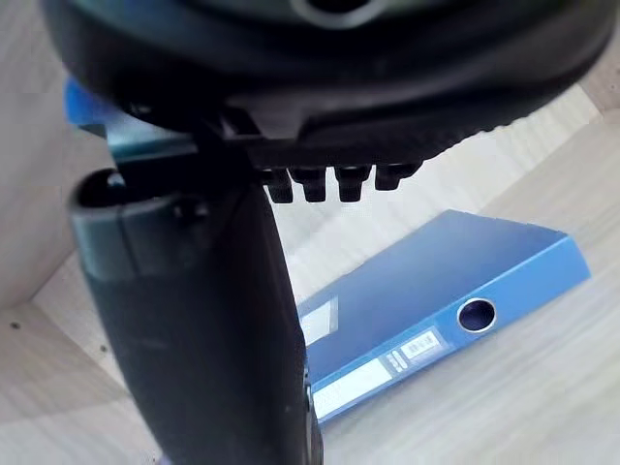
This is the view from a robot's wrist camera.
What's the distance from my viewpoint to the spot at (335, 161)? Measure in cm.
6.6cm
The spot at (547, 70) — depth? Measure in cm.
4.4cm
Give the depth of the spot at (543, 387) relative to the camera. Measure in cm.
18.1cm
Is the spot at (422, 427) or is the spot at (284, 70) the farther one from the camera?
the spot at (422, 427)
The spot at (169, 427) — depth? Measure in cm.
5.7cm
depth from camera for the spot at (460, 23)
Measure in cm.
3.9cm
